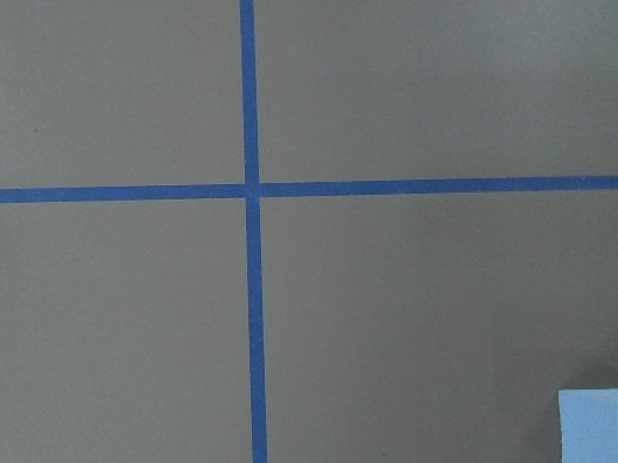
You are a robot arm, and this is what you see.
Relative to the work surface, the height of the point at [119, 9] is 0.000 metres.
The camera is 0.371 metres above the work surface.
